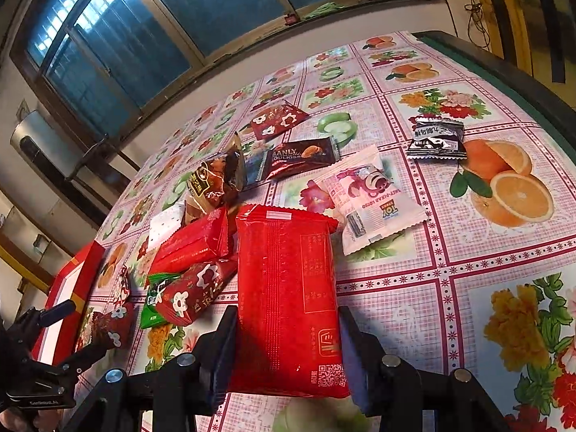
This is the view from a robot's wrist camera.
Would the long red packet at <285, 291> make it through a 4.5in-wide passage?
yes
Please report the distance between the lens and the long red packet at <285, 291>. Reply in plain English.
Around 4.6in.
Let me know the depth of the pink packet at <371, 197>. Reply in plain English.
5.4in.
